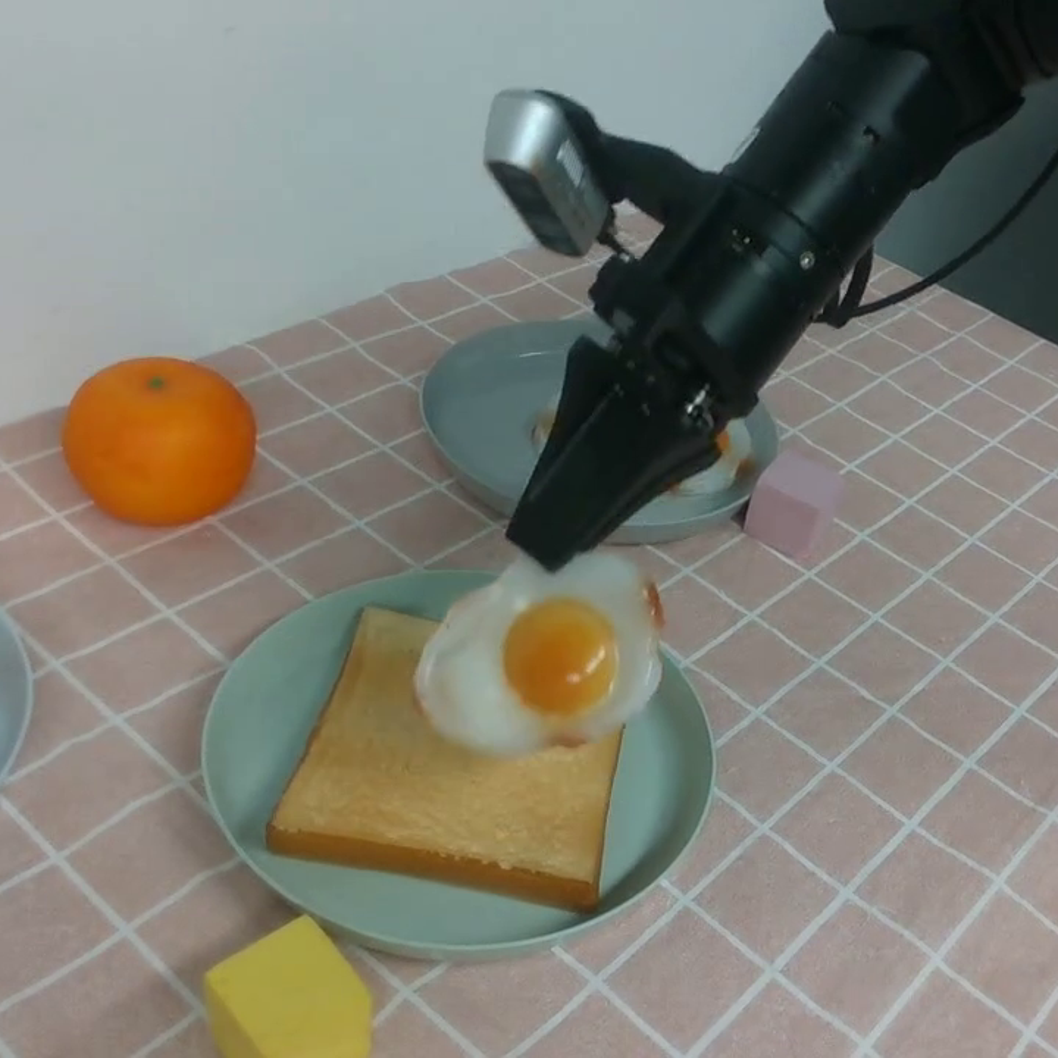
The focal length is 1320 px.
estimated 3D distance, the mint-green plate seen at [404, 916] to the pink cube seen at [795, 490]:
29.6 centimetres
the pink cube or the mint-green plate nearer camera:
the mint-green plate
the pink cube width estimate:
4.1 centimetres
